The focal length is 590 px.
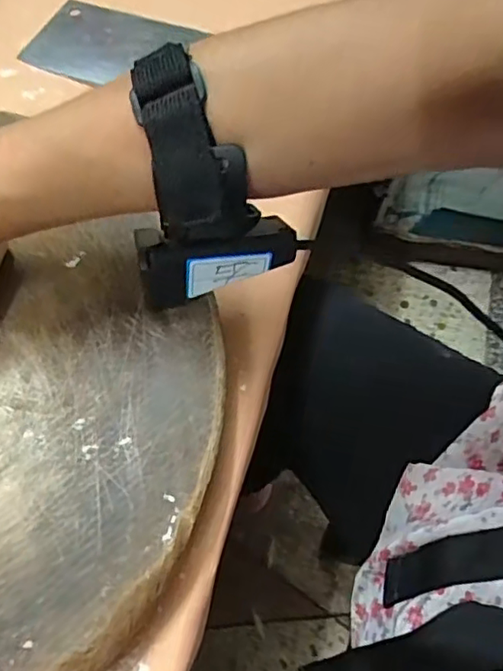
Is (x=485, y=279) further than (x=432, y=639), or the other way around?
(x=485, y=279)

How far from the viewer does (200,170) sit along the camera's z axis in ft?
0.733

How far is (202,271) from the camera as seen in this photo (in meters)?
0.276

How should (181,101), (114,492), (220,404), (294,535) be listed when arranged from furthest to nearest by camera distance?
(294,535) > (220,404) > (114,492) > (181,101)

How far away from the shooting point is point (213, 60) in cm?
22.2

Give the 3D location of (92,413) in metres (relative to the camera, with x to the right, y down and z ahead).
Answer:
(-0.075, 0.037, 0.268)

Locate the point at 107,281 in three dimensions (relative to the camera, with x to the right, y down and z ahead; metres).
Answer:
(-0.076, -0.028, 0.303)

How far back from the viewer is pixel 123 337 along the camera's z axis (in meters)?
0.288

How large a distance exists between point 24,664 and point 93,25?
444 millimetres

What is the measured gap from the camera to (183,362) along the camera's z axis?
28.5cm

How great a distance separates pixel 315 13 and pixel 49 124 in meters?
0.106

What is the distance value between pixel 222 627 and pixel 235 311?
734 millimetres

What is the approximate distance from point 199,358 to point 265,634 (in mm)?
774

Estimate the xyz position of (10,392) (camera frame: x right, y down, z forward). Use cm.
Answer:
(-11.6, 2.7, 26.9)

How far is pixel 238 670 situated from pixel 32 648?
0.770 metres

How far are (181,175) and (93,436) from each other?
0.122m

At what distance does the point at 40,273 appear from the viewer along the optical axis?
30.3 cm

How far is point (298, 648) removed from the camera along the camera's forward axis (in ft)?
2.967

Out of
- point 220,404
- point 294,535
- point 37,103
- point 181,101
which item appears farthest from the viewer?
point 294,535

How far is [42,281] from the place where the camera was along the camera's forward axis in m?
0.300

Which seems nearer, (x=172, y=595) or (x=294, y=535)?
(x=172, y=595)

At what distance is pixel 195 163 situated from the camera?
0.222m

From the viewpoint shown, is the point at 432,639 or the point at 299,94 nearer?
the point at 299,94
